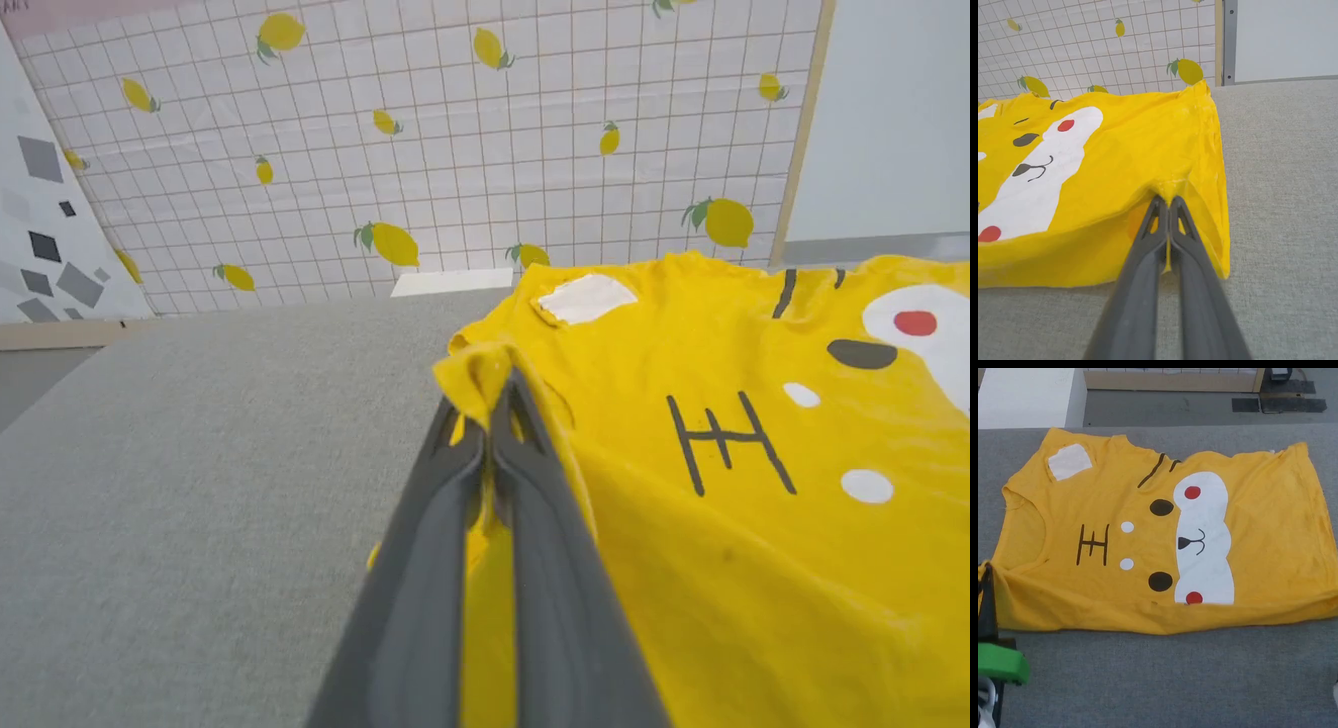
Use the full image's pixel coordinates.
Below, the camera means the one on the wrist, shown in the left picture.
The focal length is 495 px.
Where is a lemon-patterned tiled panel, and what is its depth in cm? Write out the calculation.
Position in the image: (431, 153)
Edges: (79, 156), (802, 156)
Size in the image = 802 - 79 = 723 px
Real size ≈ 125.0 cm
Depth = focal length * real size / size in the image = 495 * 125.0 / 723 = 85.6 cm
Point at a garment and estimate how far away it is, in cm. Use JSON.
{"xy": [815, 566], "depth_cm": 18.2}
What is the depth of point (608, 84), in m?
0.745
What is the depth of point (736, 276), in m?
0.355
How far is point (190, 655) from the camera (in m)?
0.192
